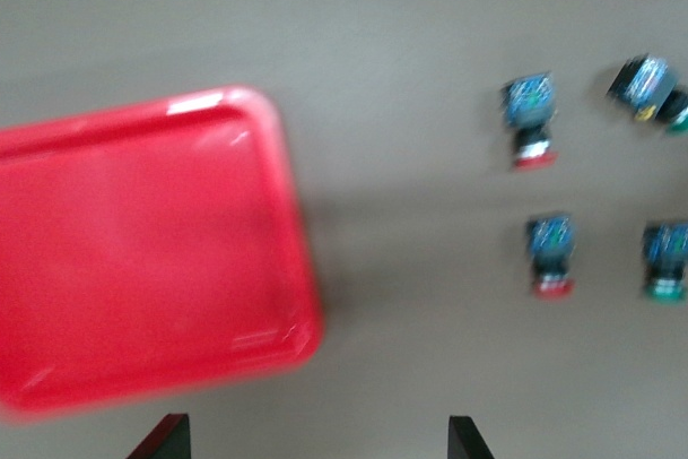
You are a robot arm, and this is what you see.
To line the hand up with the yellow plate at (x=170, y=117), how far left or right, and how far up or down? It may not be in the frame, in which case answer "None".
None
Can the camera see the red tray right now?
Yes.
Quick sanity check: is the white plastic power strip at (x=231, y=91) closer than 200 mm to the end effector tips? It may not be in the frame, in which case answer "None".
None
